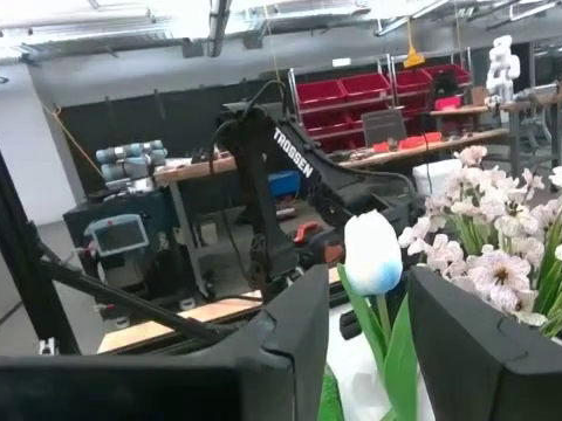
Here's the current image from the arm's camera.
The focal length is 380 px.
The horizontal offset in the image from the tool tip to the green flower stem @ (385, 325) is 1.9 cm to the right.
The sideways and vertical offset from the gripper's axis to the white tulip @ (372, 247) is 1.1 cm to the right and 3.7 cm down.
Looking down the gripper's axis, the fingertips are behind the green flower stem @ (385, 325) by 8.7 cm.
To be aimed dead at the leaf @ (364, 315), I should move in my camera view down.
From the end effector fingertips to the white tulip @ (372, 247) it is 10.2 cm.
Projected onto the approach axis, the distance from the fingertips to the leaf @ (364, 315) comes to 9.6 cm.
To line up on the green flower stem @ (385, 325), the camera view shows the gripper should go down.
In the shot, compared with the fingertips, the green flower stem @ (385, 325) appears lower.
